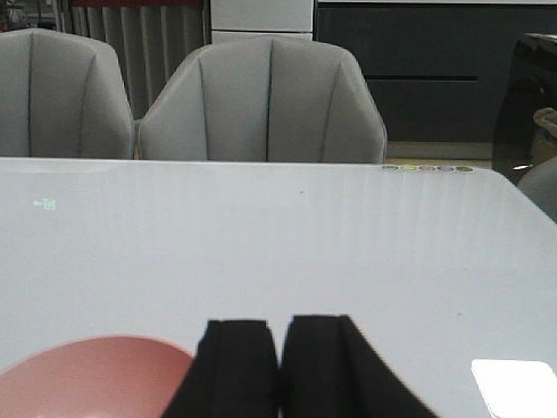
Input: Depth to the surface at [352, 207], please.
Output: The camera is 71.9 cm from the surface at [352, 207].
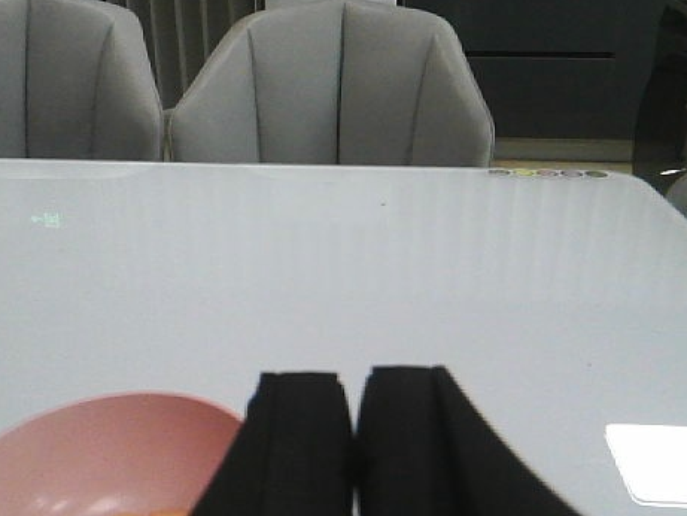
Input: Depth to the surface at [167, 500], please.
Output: The camera is 36.2 cm from the surface at [167, 500].
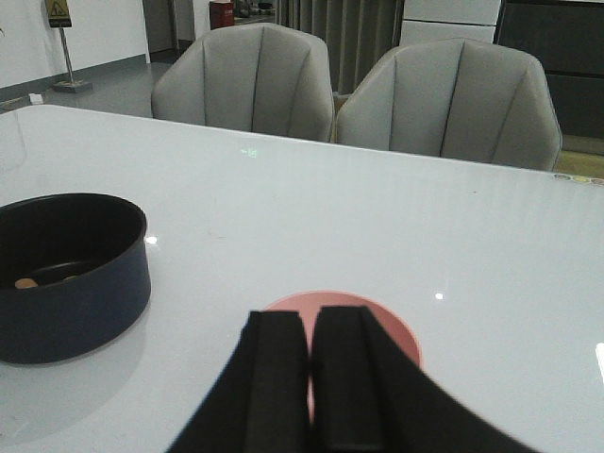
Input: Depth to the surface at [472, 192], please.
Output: The camera is 72.9 cm from the surface at [472, 192].
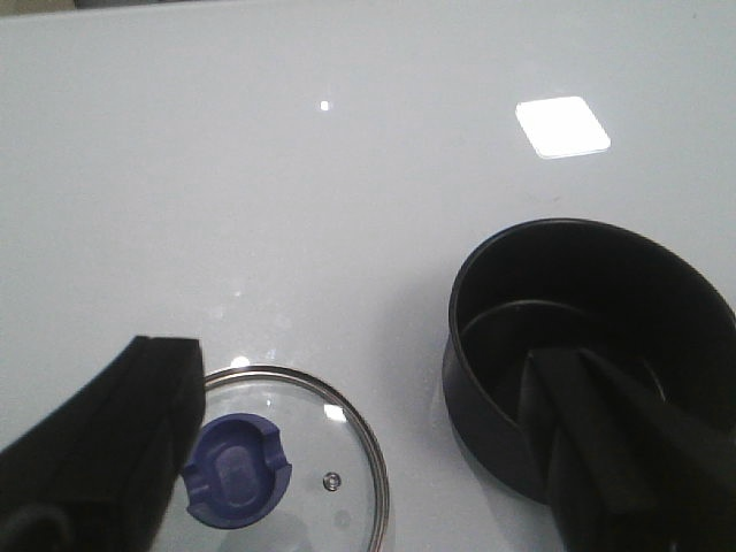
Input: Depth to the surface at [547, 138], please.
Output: The camera is 56.6 cm from the surface at [547, 138].
